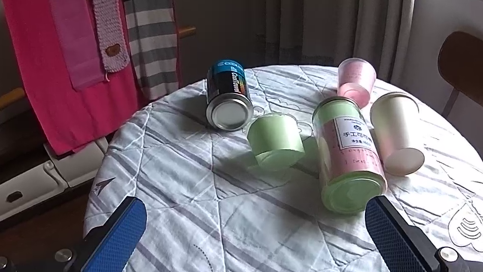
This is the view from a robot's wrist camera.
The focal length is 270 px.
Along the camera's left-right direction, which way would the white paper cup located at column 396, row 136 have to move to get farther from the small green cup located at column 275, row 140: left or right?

Right

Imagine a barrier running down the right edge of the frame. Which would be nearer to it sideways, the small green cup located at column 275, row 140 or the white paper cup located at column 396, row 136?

The white paper cup

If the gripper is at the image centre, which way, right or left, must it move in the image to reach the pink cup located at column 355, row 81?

Right

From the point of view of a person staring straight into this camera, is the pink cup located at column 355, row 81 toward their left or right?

Left

